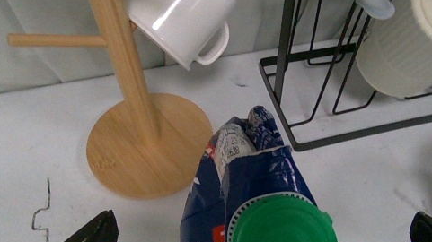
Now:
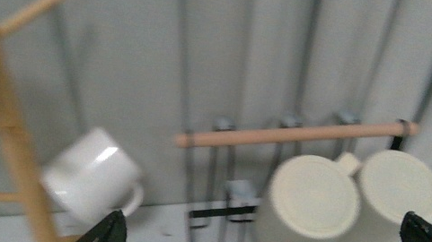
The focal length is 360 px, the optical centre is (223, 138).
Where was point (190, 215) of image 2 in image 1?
[263, 63]
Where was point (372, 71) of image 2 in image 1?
out of view
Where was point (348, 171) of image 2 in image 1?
out of view
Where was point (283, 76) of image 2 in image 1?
out of view
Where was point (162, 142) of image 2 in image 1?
out of view
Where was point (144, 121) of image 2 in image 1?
out of view
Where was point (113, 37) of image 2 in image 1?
out of view
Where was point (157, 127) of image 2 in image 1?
out of view
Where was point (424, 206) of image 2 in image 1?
out of view
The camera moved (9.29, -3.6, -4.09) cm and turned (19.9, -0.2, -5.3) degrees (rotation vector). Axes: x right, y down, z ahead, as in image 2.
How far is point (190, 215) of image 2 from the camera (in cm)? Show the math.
In image 1: (263, 63)
Lens distortion: small
With the camera's turn undone = (263, 63) rotated by (-19.9, 0.2, 5.3) degrees = (265, 193)
Parallax in x = 265 - 190 = 75 px
Pixels from centre = 265 - 223 = 42 px
Depth = (focal length * move right - pixels from centre * move ahead) / parallax = (360 * 9.29 - 42 * (-4.09)) / 75 = (3344.4 - (-171.78)) / 75 = 3516.18 / 75 = 46.9 cm
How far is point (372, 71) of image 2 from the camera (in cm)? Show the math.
In image 1: out of view, so can't triangulate
Depth by eye: about 39.1 cm
